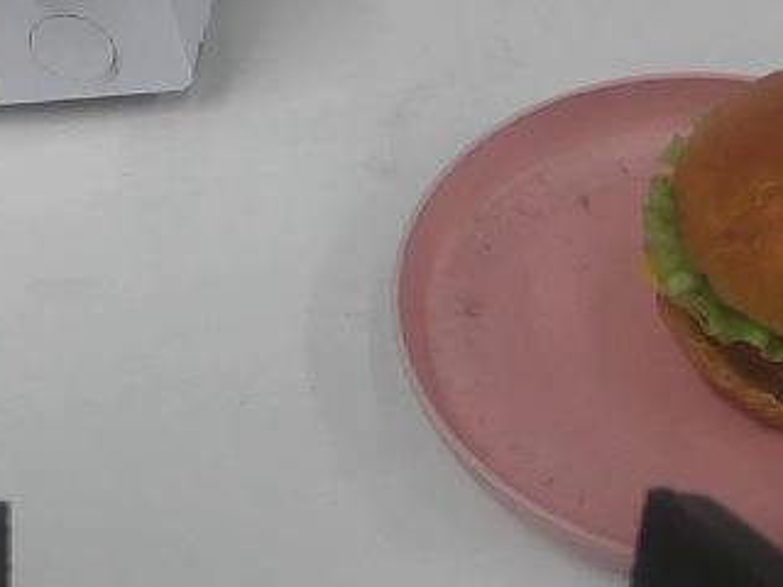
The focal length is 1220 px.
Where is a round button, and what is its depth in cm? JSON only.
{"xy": [69, 45], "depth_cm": 51.0}
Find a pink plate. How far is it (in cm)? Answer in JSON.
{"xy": [549, 372], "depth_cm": 42.4}
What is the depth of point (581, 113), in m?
0.47
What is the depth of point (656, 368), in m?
0.42
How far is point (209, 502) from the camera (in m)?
0.42
